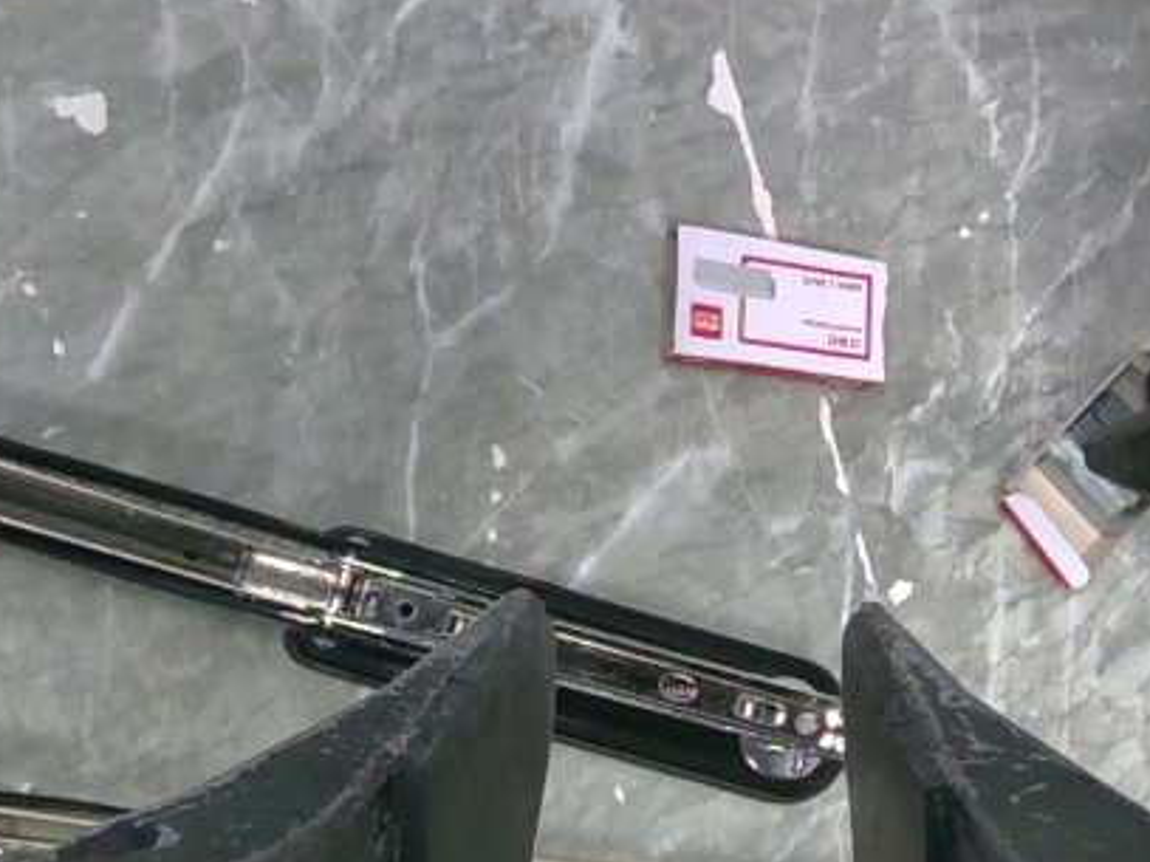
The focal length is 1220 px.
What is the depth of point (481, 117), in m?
0.347
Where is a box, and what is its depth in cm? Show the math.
Location: (778, 303)
Endpoints: (771, 372), (788, 243)
Size in pixels = sqrt((788 - 771)**2 + (372 - 243)**2) = 130 px
Actual size ~ 4.0 cm
Distance from the camera = focal length * actual size / size in pixels = 1220 * 4.0 / 130 = 37.5 cm
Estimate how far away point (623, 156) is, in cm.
36.1
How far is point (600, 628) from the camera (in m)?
0.331
